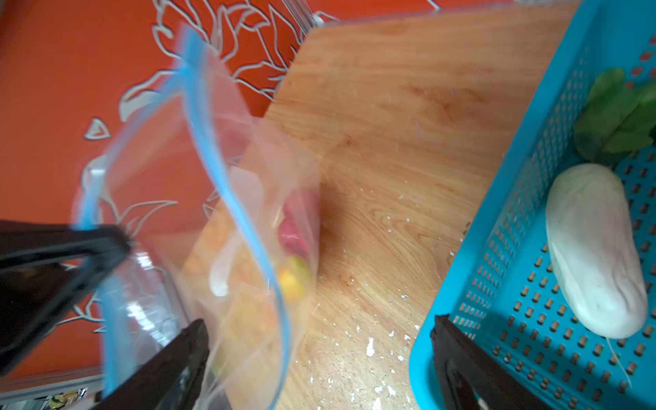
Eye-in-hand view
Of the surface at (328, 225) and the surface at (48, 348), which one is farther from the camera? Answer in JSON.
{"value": "surface at (48, 348)"}

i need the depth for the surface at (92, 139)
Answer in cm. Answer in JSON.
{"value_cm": 44}

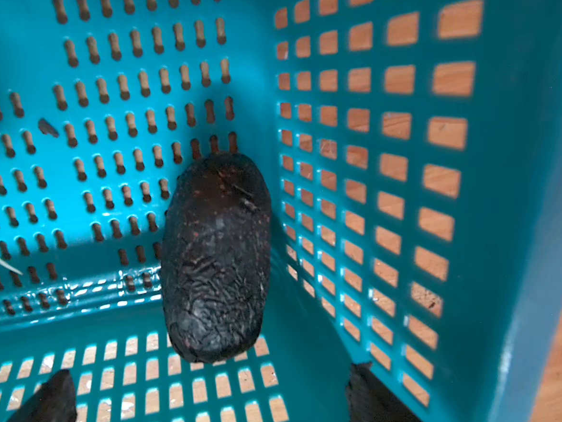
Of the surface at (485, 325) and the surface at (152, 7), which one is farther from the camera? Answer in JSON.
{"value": "surface at (152, 7)"}

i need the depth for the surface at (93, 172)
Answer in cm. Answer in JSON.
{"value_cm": 13}

